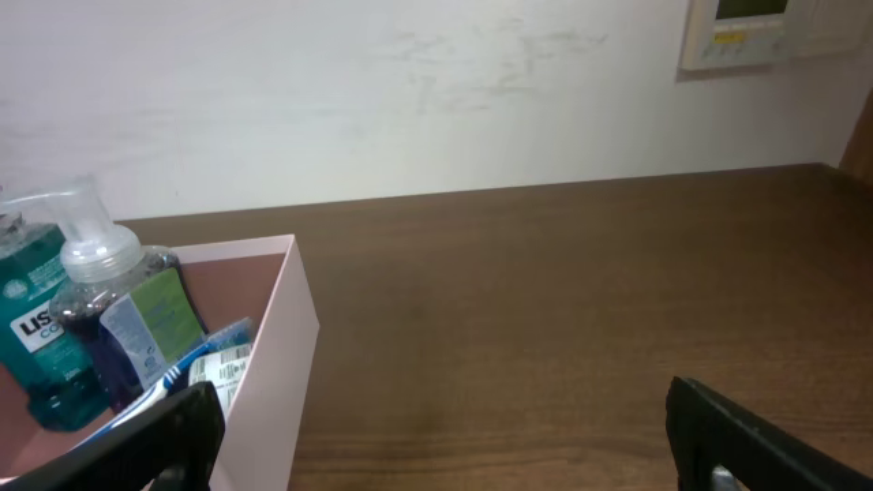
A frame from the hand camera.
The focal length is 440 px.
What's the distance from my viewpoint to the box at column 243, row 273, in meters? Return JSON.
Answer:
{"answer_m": 0.350}
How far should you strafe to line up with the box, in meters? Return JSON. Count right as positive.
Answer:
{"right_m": -0.151}
